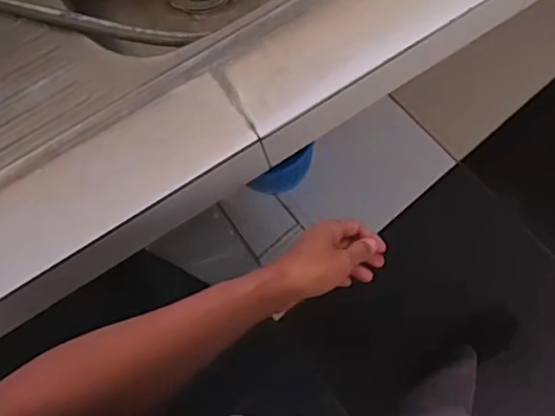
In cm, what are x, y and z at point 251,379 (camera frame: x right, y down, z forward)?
(-5.8, 38.8, 141.8)

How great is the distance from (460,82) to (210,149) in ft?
3.317

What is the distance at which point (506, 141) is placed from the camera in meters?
1.612

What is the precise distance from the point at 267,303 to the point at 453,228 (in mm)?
1103

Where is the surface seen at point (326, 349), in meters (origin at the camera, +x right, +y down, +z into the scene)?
(0.123, 0.339, 1.488)

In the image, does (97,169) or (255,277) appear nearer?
(255,277)

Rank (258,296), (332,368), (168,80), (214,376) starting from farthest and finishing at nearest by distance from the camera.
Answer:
1. (332,368)
2. (214,376)
3. (168,80)
4. (258,296)

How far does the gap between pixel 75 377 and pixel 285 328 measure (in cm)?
102.8

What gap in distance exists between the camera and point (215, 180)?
70.3cm

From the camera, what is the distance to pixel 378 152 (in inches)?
58.80

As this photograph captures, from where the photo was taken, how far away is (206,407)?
136.0 cm

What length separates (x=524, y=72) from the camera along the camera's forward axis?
4.874 feet

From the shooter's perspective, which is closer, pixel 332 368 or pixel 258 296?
pixel 258 296

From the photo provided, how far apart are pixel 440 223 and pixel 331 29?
38.89 inches

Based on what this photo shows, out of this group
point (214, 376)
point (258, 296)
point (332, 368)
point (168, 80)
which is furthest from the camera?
point (332, 368)

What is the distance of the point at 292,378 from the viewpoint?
1457mm

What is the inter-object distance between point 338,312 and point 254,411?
29.9cm

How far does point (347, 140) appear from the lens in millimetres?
1490

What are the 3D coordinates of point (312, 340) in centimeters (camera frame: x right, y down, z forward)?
(8.6, 31.2, 146.6)

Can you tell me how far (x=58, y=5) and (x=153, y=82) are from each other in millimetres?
168

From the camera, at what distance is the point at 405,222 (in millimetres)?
1563

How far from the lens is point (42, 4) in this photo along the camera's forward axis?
687 millimetres

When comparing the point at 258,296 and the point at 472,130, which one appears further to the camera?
the point at 472,130
